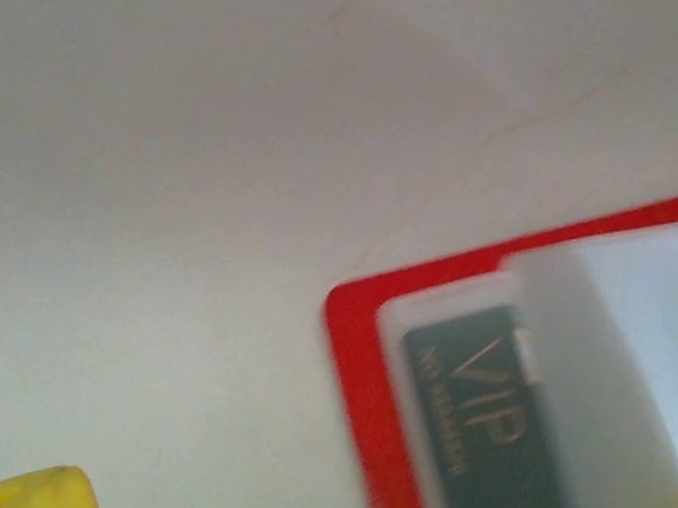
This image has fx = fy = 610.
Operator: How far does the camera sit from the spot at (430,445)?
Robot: 12 cm
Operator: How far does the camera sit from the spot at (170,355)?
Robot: 14 cm
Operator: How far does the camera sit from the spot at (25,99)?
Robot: 15 cm
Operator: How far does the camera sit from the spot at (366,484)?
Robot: 13 cm
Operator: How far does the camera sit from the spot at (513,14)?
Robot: 13 cm
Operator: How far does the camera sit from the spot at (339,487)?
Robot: 13 cm
